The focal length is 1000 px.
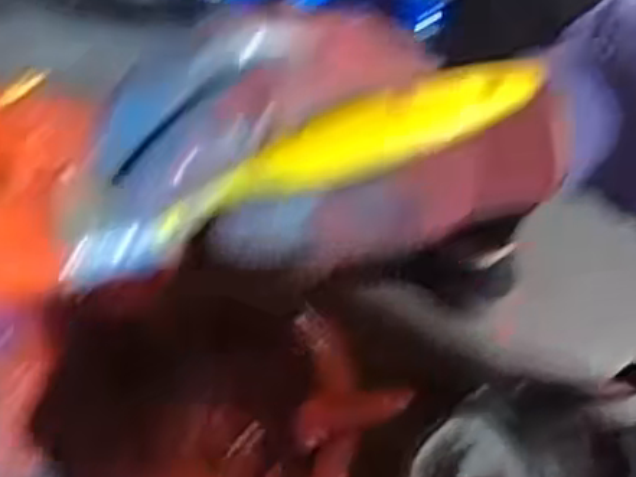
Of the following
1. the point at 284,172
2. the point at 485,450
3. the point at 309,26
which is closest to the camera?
the point at 284,172

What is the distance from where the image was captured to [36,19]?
109.8 centimetres

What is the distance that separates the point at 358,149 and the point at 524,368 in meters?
0.628

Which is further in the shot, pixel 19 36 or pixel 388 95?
pixel 19 36

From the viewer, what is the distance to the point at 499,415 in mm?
792

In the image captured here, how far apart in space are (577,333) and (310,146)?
630 mm

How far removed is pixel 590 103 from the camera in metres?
0.380

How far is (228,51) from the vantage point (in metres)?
0.289

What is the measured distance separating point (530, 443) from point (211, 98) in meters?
0.598

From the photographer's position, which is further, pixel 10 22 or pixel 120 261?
pixel 10 22

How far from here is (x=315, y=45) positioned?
0.300 metres

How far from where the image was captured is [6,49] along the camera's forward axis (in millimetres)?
1122

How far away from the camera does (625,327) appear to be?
852 mm

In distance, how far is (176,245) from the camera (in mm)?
282

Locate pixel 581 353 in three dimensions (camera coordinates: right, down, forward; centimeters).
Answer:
(22.8, 10.0, 86.2)

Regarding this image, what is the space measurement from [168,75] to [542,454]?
1.932 feet

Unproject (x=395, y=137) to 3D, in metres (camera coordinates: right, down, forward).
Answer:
(0.022, -0.029, 0.281)

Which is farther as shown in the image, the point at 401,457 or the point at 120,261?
the point at 401,457

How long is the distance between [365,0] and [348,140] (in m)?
0.668

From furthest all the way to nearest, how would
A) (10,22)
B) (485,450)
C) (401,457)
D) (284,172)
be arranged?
(10,22), (401,457), (485,450), (284,172)

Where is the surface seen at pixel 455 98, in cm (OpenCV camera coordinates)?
(4.0, -4.0, 28.6)

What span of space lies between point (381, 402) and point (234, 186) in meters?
0.460

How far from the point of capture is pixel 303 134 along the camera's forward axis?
285mm
